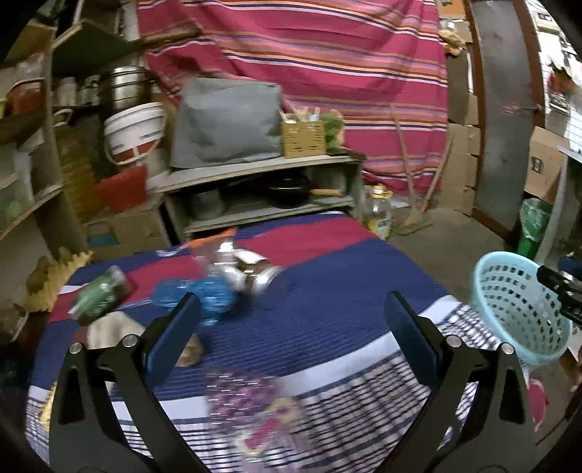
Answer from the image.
Distance of the point at (x=118, y=153) from the lens?
Answer:
68.7 centimeters
Is the point at (x=325, y=131) or is the point at (x=260, y=128) the farther one from the camera?
Answer:
the point at (x=325, y=131)
I want to know how far the point at (x=182, y=381) is from the camera.
Answer:
18.9 centimeters
Which lies at a shorter distance from the camera: the point at (x=232, y=404) or the point at (x=373, y=57)?
Answer:
the point at (x=232, y=404)
